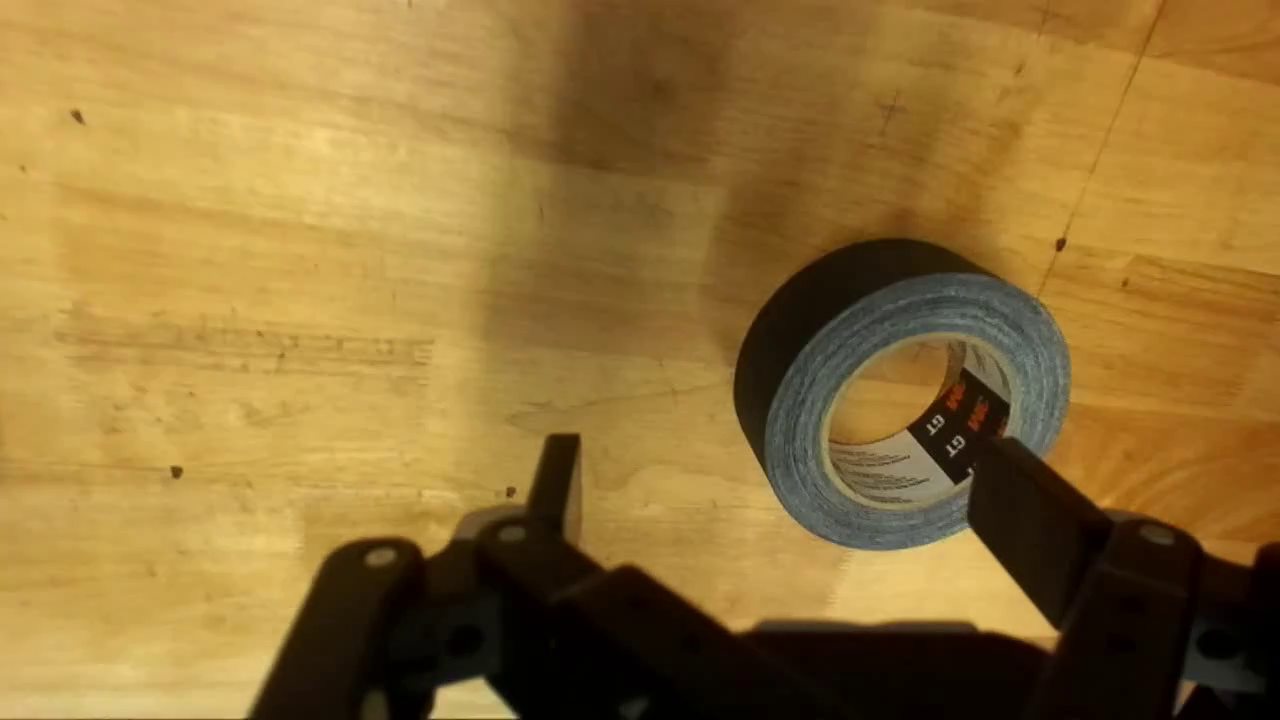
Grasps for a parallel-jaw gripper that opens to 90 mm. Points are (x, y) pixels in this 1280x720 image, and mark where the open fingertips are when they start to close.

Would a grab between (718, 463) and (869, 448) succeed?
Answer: No

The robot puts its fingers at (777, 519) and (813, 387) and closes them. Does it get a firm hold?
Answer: No

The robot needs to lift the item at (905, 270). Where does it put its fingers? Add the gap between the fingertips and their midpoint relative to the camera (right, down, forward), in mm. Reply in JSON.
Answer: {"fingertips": [[752, 490], [836, 421]], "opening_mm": 50, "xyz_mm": [68, 42, 332]}

